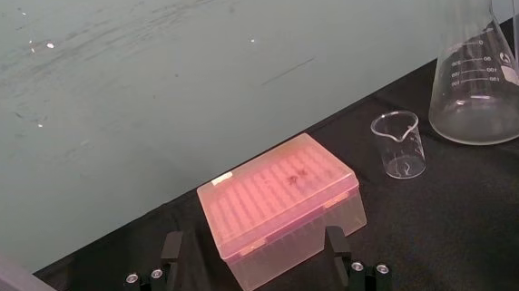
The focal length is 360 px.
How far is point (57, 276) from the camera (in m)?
0.389
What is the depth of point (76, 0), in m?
0.537
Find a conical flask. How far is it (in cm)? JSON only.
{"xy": [480, 62], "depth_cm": 29.5}
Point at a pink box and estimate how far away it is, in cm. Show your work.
Pixel: (280, 206)
Edges: (215, 244), (352, 171)
Span in pixels = √((352 - 215)² + (244 - 171)²) = 155 px
Physical span ≈ 11.5 cm
Depth = focal length × physical span / span in pixels = 360 × 11.5 / 155 = 26.7 cm
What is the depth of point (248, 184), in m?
0.317
